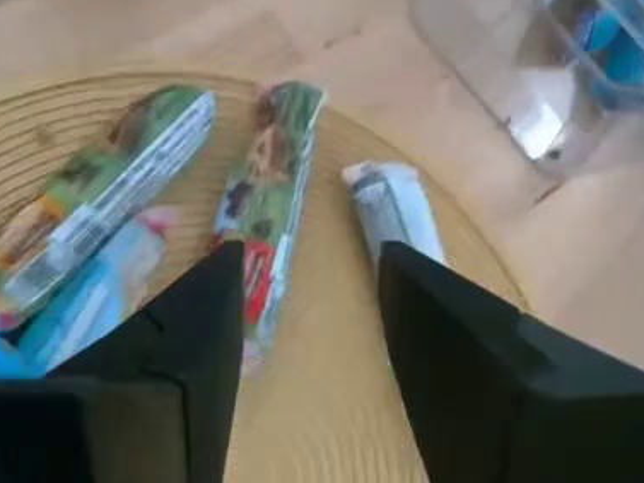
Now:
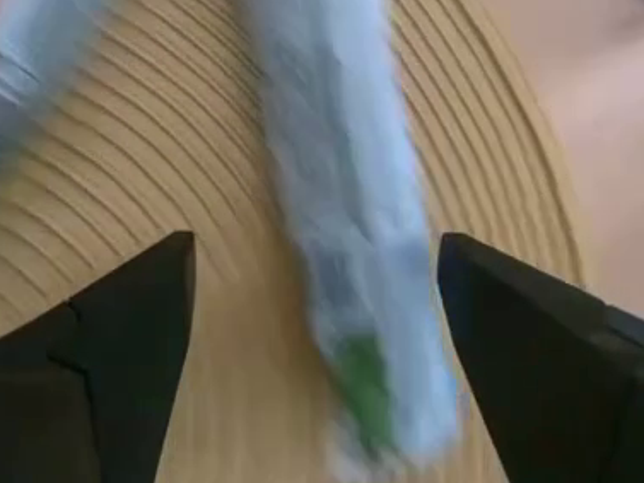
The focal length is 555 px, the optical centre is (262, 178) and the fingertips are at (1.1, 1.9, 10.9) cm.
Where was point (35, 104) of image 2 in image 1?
[282, 297]
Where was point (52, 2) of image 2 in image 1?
[289, 250]
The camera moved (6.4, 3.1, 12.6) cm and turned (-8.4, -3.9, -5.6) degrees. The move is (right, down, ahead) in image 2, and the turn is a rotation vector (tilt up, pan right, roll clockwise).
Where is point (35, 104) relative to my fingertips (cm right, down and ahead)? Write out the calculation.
Match in image 1: (282, 297)
Lens distortion: small
Corrected for the turn = (282, 297) rotated by (8.4, 3.9, 5.6) degrees = (312, 217)
Parallax in x = 312 - 35 = 277 px
Pixels from centre = 312 - 262 = 50 px
Depth = (focal length * move right - pixels from centre * move ahead) / parallax = (555 * 6.4 - 50 * 12.6) / 277 = (3552 - 630) / 277 = 2922 / 277 = 10.5 cm
Right of the camera = (x - centre x) * depth / focal length = (35 - 262) * 10.5 / 555 = -4.3 cm
Down from the camera = (y - centre y) * depth / focal length = (104 - 178) * 10.5 / 555 = -1.4 cm
From the fingertips = (right, down, depth) - fingertips = (-4.3, -1.4, 10.5) - (1.1, 1.9, 10.9) = (-5.4, -3.3, -0.4) cm
Between the fingers? no
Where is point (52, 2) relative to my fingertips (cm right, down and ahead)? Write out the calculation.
Match in image 1: (289, 250)
Lens distortion: small
Corrected for the turn = (289, 250) rotated by (8.4, 3.9, 5.6) degrees = (323, 173)
Parallax in x = 323 - 52 = 271 px
Pixels from centre = 323 - 262 = 61 px
Depth = (focal length * move right - pixels from centre * move ahead) / parallax = (555 * 6.4 - 61 * 12.6) / 271 = (3552 - 768.6) / 271 = 2783.4 / 271 = 10.3 cm
Right of the camera = (x - centre x) * depth / focal length = (52 - 262) * 10.3 / 555 = -3.9 cm
Down from the camera = (y - centre y) * depth / focal length = (2 - 178) * 10.3 / 555 = -3.3 cm
From the fingertips = (right, down, depth) - fingertips = (-3.9, -3.3, 10.3) - (1.1, 1.9, 10.9) = (-5.0, -5.2, -0.6) cm
Between the fingers? no
